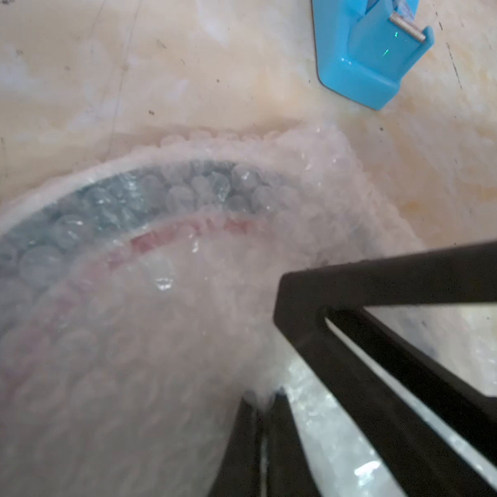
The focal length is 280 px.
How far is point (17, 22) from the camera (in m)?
0.097
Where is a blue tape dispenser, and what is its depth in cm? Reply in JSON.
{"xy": [372, 55], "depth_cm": 15.1}
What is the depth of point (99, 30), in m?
0.109
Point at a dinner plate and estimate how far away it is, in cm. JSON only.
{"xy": [117, 202], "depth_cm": 9.2}
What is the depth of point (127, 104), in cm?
10.8
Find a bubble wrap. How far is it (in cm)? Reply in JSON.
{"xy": [117, 365], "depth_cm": 8.6}
